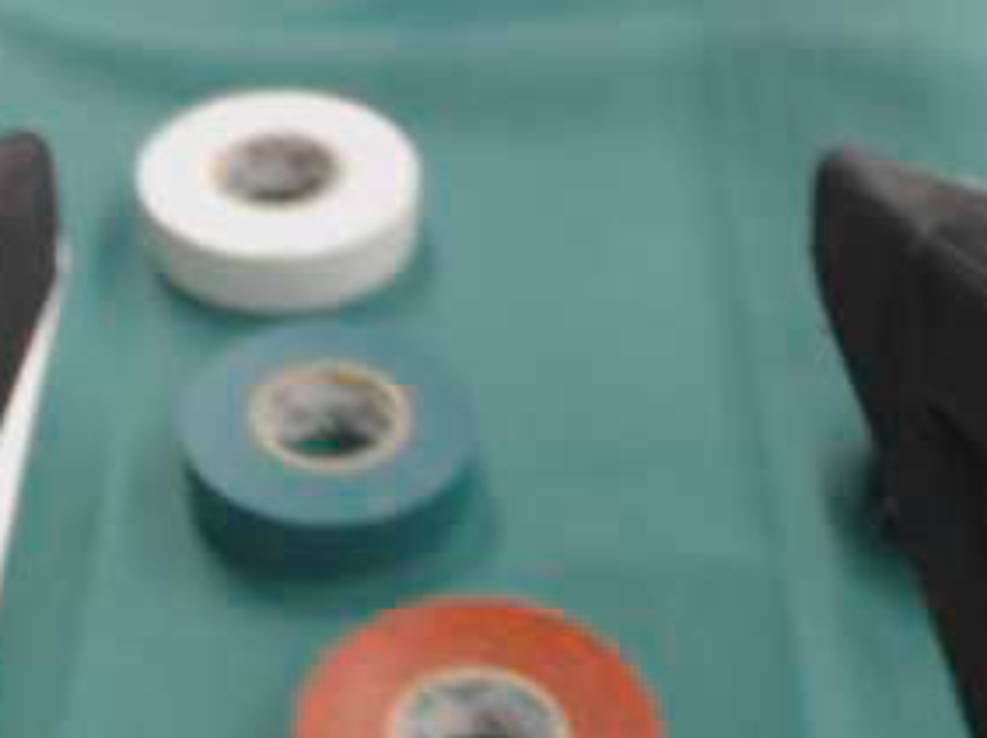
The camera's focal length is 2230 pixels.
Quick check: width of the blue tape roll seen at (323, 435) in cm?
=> About 6.7 cm across.
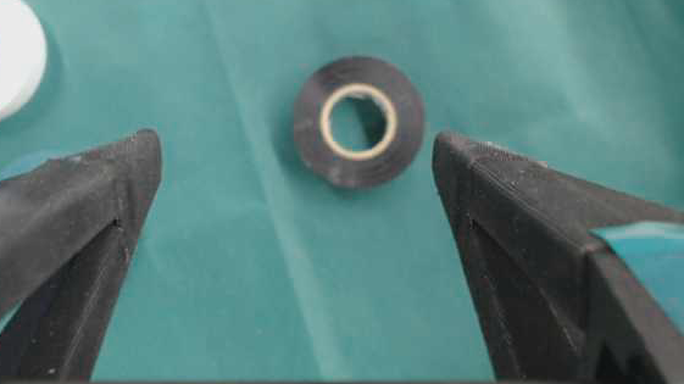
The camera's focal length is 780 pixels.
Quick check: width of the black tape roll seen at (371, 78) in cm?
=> About 6.5 cm across.
